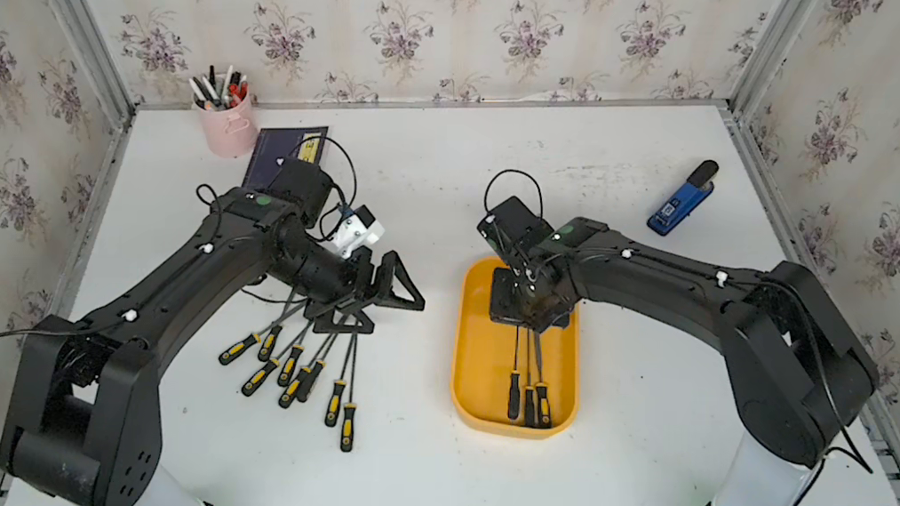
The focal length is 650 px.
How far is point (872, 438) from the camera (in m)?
0.861
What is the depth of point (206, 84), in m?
1.110
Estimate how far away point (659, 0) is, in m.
1.119
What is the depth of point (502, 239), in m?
0.760
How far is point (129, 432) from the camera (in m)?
0.441
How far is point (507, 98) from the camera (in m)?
1.269
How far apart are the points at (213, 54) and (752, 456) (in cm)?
100.1
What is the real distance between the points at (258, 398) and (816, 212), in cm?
93.1
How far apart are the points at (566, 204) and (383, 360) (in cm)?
40.7
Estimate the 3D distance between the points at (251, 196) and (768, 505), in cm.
55.7
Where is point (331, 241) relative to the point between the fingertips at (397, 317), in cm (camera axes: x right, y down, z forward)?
-7.8, -9.6, -1.8
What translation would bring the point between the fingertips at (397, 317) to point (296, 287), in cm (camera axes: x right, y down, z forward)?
-11.1, -5.0, -7.2
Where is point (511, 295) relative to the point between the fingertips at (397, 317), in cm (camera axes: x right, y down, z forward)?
14.3, -2.3, 2.3
